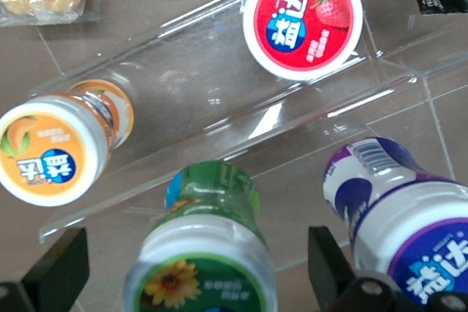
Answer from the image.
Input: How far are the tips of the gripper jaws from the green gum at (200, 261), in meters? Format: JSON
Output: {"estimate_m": 0.030}
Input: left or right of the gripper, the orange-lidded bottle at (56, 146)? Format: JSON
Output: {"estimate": "left"}
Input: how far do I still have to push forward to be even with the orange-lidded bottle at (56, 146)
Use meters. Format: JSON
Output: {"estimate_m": 0.032}
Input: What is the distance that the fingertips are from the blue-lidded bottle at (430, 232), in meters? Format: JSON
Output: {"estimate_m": 0.084}
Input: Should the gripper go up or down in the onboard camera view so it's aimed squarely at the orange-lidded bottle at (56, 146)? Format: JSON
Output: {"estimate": "up"}
